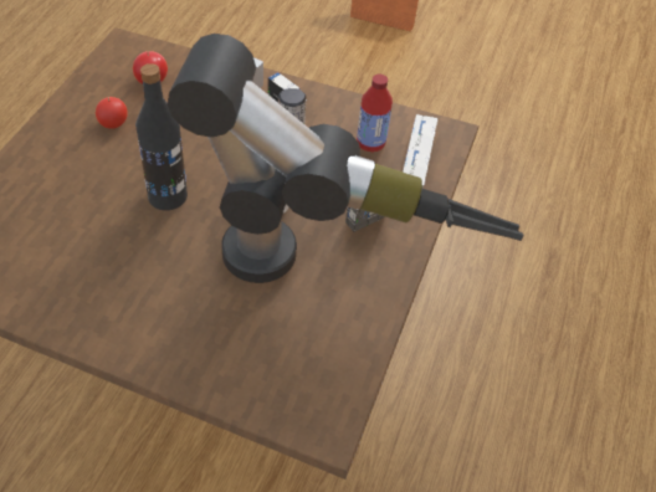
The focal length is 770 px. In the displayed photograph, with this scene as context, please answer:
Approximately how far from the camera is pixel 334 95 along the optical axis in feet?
5.468

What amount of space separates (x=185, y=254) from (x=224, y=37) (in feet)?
1.423

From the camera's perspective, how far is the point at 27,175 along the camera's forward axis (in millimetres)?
1463

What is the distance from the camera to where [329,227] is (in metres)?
1.427

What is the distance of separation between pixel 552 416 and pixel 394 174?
3.526 ft

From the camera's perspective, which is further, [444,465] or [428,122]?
[444,465]

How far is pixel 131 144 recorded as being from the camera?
1.534m

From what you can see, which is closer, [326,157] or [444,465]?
[326,157]

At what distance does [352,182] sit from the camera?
1.150 metres

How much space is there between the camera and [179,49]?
1.741 meters

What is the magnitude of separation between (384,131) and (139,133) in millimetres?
494

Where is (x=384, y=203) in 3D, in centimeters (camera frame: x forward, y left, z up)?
(116.1, -8.3, 6.4)

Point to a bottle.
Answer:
(374, 114)

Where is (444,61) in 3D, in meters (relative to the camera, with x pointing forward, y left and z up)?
(2.868, -0.422, 0.677)

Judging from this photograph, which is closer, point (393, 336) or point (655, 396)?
point (393, 336)

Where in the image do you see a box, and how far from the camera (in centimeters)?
[420, 147], 152.5 centimeters

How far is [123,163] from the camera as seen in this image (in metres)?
1.500

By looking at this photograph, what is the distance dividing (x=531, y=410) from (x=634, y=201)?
2.784 ft

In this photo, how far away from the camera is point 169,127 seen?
1.288 m
